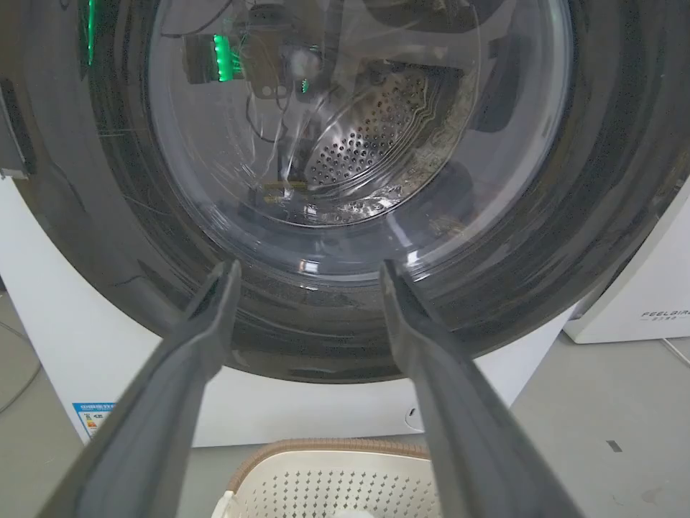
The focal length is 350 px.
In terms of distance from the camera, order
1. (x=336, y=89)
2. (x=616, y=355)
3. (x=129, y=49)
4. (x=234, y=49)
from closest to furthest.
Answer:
(x=129, y=49) → (x=234, y=49) → (x=336, y=89) → (x=616, y=355)

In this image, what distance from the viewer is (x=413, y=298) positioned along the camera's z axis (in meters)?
0.087

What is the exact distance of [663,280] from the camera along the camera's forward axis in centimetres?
69.3

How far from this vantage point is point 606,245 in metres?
0.317

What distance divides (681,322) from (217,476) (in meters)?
0.983

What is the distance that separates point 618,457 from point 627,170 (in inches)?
21.72

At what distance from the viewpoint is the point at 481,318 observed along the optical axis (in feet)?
1.156

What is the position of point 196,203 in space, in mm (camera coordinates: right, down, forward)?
(-129, -48, 293)

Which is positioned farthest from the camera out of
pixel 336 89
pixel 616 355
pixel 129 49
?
pixel 616 355

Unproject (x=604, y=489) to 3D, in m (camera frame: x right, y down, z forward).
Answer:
(0.391, 0.348, 0.544)

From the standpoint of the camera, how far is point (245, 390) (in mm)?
420

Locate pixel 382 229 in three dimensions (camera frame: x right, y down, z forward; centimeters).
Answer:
(3.7, -3.1, 36.6)

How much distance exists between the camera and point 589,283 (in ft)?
1.102

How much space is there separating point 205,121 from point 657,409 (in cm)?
90.3

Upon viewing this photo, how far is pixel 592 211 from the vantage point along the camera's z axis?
304mm

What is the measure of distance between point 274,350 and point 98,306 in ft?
0.572

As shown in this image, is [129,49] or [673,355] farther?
[673,355]

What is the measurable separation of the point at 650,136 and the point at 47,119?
0.423m

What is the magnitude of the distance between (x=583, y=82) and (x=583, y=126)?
0.034m

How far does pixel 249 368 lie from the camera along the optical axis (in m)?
0.351

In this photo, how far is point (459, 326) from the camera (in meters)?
0.354

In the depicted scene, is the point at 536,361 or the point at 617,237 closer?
the point at 617,237

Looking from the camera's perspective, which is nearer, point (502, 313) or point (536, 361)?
point (502, 313)
